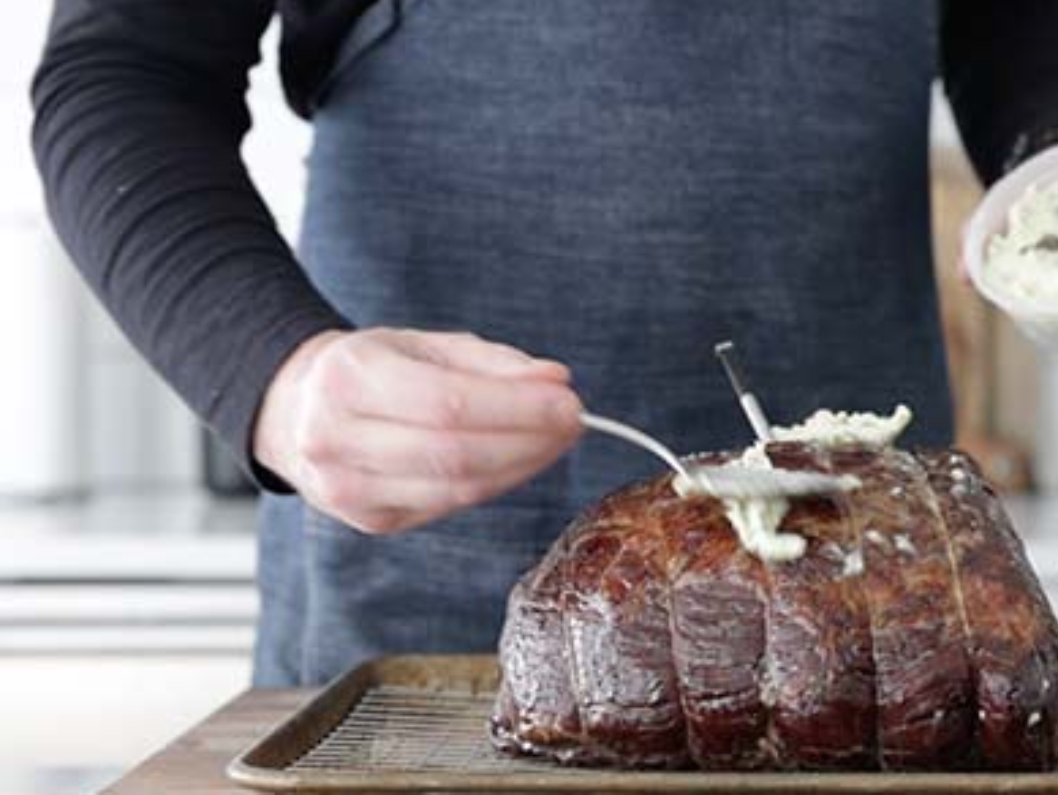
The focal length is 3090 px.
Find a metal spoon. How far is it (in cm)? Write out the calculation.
Location: (727, 472)
Edge pixels: (580, 420), (852, 488)
Size in pixels = sqrt((852 - 580)^2 + (488 - 420)^2) = 280 px
Physical size ≈ 10.6 cm
Distance = focal length * physical size / size in pixels = 3090 * 10.6 / 280 = 117.0 cm
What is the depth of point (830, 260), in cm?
145.3
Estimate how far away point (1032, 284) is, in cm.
133.6
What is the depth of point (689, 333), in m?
1.422
